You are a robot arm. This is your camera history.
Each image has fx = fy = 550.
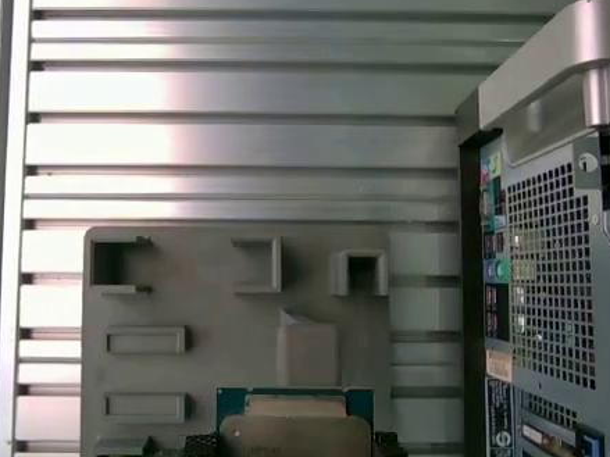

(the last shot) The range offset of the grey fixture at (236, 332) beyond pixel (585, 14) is 131 millimetres.
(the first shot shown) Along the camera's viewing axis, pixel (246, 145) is 407 millimetres out.
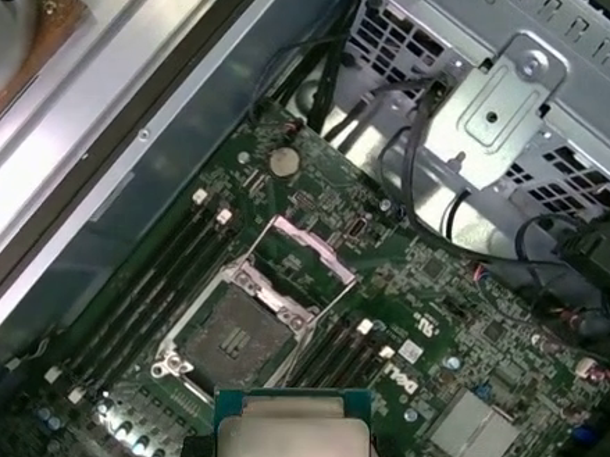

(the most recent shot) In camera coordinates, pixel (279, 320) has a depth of 361 millimetres.
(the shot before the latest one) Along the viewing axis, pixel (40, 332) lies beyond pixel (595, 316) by 119 millimetres.
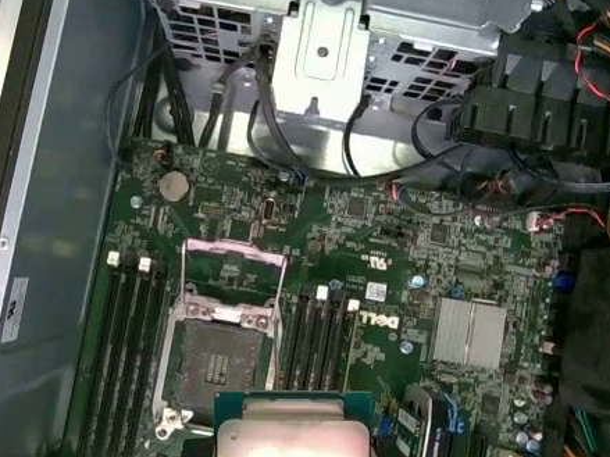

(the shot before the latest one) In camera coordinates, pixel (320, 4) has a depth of 345 millimetres.
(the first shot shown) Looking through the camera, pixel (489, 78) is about 347 millimetres away.
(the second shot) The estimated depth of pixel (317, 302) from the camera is 369 millimetres.
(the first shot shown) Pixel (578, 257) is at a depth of 279 millimetres.
